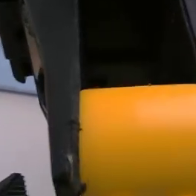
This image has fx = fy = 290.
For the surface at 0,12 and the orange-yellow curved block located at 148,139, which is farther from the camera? surface at 0,12
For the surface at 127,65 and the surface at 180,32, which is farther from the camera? surface at 127,65
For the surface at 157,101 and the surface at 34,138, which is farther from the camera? surface at 34,138
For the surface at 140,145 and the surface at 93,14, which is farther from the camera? surface at 93,14
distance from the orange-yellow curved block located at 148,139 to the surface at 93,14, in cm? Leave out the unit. 6.9
